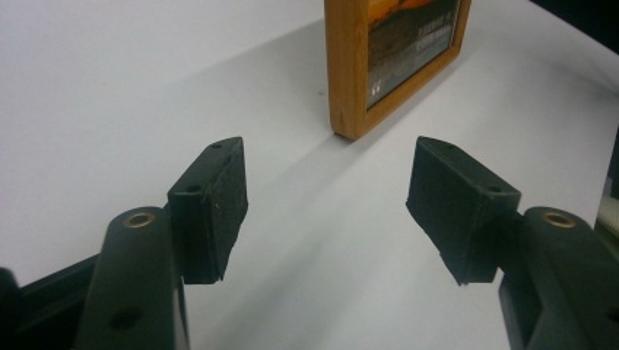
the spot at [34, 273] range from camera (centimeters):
13
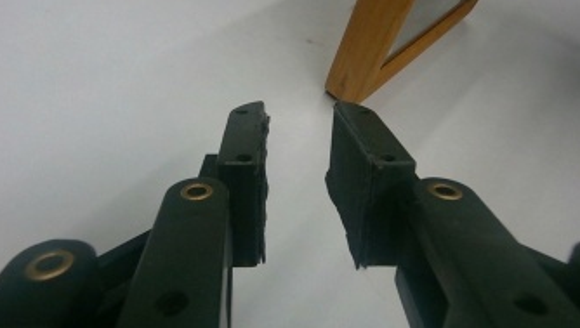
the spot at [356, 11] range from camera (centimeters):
17
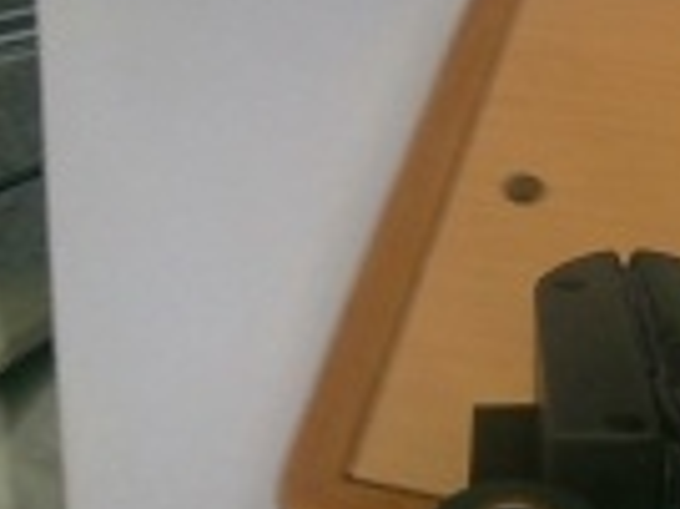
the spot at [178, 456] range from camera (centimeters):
17
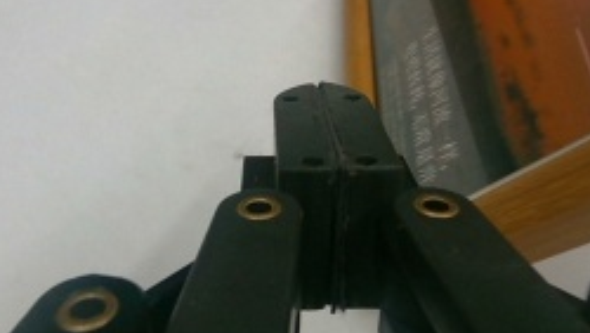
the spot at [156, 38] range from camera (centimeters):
23
